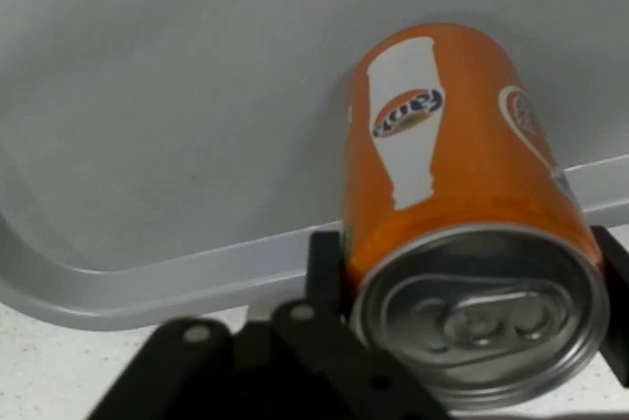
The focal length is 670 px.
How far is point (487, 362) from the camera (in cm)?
15.1
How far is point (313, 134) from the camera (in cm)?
25.0
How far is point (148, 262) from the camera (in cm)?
28.6
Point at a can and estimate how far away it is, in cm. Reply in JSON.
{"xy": [474, 259], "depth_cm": 14.1}
